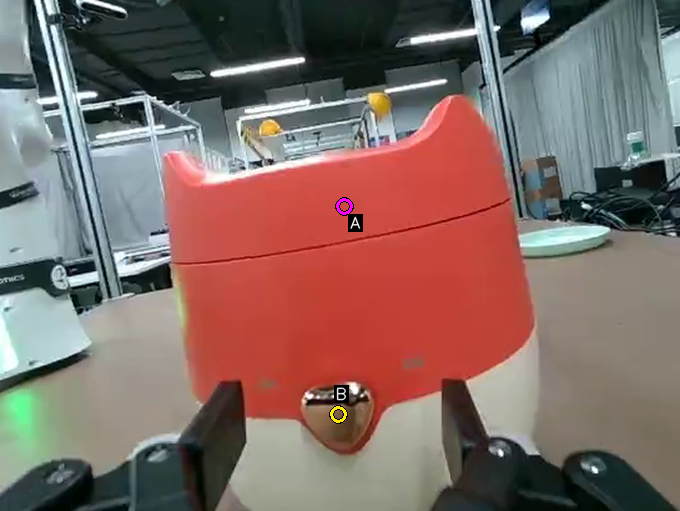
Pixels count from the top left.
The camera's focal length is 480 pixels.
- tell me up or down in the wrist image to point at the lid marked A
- Go up.
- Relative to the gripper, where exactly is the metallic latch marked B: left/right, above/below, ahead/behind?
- I'd say 0.1 in to the left, 0.5 in down and 0.5 in forward.
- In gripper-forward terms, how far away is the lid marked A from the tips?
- 0.9 in along the approach axis.
